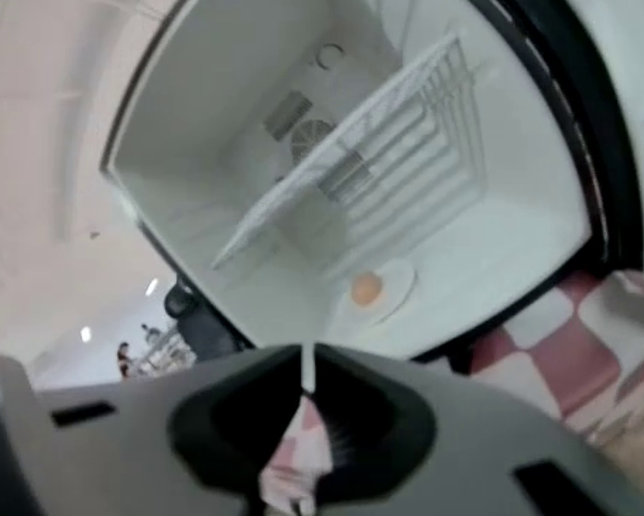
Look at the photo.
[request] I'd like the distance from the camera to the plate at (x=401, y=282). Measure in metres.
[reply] Approximately 0.298m
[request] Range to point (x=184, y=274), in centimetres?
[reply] Approximately 22.5cm
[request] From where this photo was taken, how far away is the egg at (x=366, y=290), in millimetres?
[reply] Approximately 320mm
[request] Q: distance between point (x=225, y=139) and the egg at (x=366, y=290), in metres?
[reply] Approximately 0.349m
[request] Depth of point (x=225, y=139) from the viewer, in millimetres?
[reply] Approximately 316mm
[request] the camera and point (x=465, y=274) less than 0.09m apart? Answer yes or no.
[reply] No
